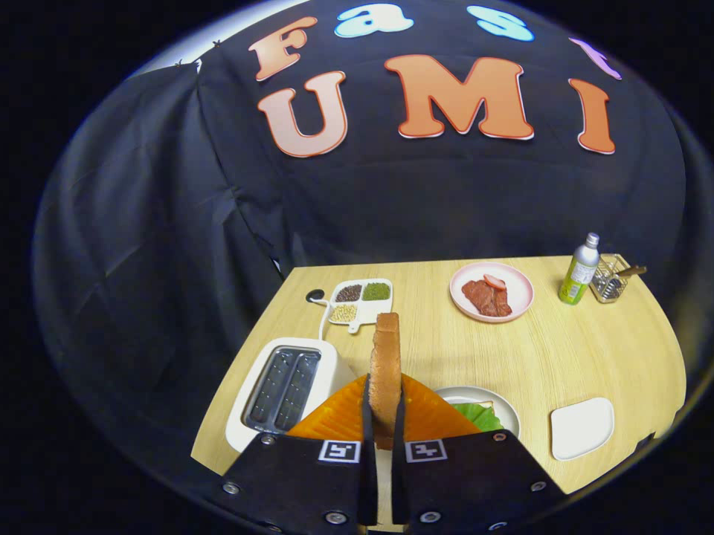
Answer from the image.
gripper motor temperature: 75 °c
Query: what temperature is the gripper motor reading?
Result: 75 °c
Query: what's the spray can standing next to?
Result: a small wire basket
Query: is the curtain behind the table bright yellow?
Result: no, the curtain is a dark navy or black color.
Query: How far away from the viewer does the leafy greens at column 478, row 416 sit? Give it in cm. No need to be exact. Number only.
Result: 26
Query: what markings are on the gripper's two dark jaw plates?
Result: each one has a small black and white square marker on it.
